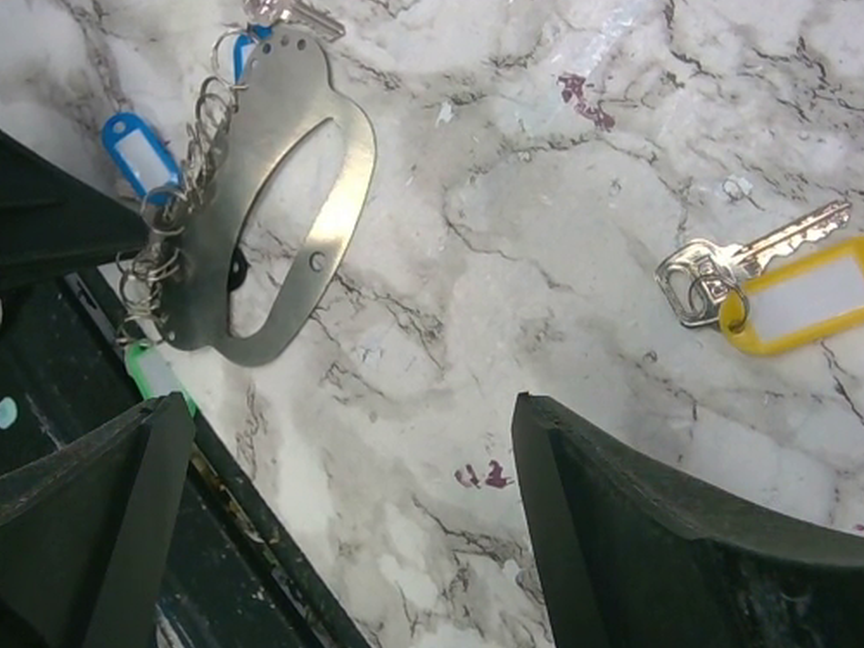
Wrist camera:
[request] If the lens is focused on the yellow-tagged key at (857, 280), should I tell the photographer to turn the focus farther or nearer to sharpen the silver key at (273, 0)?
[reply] Farther
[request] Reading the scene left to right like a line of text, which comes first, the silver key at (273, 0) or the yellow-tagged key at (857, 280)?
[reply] The silver key
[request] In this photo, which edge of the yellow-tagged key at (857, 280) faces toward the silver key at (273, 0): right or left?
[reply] Left
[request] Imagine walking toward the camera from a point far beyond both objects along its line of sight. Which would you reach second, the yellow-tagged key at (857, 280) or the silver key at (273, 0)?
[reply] The yellow-tagged key
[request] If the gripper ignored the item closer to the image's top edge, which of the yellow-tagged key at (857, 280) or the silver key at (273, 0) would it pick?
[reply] The yellow-tagged key
